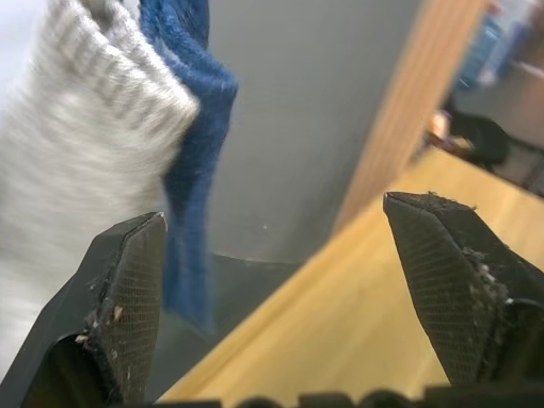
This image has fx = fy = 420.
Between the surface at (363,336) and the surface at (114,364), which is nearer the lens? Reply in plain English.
Of the two, the surface at (114,364) and the surface at (363,336), the one nearest the camera is the surface at (114,364).
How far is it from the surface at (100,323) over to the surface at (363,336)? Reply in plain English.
The distance of the surface at (100,323) from the surface at (363,336) is about 231 millimetres.
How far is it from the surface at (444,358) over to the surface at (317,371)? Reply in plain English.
The actual distance between the surface at (444,358) and the surface at (317,371) is close to 173 millimetres.
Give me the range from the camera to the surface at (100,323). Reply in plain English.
Measured from the camera, the surface at (100,323) is 62 millimetres away.
